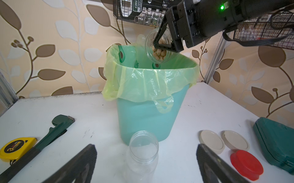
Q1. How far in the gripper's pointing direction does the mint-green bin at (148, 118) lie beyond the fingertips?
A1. 5.6 inches.

